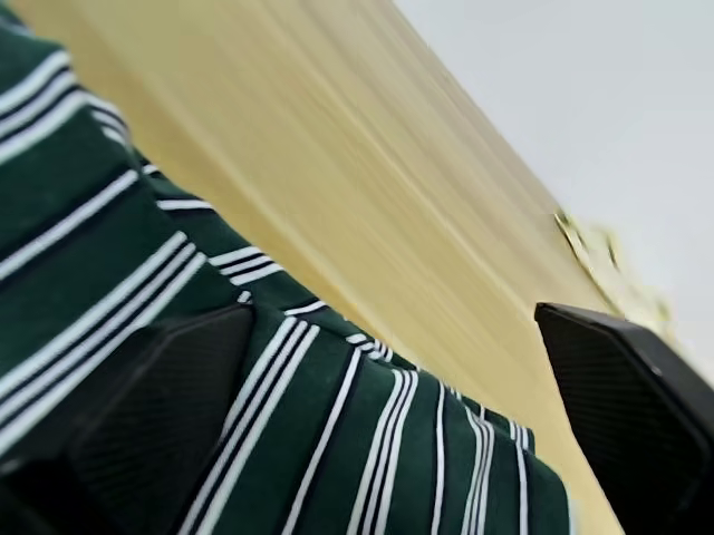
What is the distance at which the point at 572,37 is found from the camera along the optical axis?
1.458 ft

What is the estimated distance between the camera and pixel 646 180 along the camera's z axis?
0.50 meters

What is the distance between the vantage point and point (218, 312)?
0.272 feet

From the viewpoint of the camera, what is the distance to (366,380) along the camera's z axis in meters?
0.11

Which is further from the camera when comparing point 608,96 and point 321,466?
point 608,96

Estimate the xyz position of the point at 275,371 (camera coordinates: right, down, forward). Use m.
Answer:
(-0.025, 0.025, 0.095)

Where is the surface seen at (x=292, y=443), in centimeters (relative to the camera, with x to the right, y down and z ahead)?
(-1.9, 4.3, 9.0)

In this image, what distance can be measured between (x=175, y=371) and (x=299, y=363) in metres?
0.04

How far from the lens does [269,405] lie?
0.297 feet

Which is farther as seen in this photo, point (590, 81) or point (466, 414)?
point (590, 81)

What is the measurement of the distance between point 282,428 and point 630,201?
62.8 cm

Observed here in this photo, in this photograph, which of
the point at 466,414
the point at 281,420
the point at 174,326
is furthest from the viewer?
the point at 466,414

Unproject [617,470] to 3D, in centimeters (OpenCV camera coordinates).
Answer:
(4.8, 3.6, 6.4)

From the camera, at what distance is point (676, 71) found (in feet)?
1.40

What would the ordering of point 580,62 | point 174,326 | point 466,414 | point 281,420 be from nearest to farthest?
1. point 174,326
2. point 281,420
3. point 466,414
4. point 580,62

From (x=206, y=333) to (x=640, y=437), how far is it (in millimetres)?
87

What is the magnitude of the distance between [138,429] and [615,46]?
24.56 inches

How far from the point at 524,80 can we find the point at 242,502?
0.60 metres

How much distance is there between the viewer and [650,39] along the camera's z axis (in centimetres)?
41.9

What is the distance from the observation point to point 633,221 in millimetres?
525

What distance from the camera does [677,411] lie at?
0.05 m

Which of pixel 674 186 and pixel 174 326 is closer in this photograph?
pixel 174 326

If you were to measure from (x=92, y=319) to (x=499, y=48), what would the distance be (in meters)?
0.58
